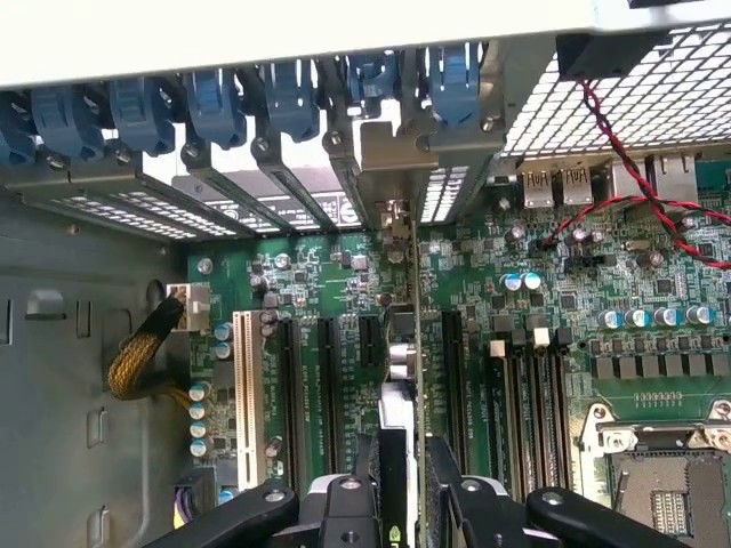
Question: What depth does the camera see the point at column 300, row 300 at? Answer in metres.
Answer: 0.231 m

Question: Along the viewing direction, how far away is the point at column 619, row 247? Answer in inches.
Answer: 8.6 in

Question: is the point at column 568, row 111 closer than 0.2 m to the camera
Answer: yes

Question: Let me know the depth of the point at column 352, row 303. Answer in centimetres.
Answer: 22.9 cm

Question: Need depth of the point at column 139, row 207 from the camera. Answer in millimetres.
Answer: 163 mm

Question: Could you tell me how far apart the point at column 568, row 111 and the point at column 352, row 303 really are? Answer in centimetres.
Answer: 12.9 cm

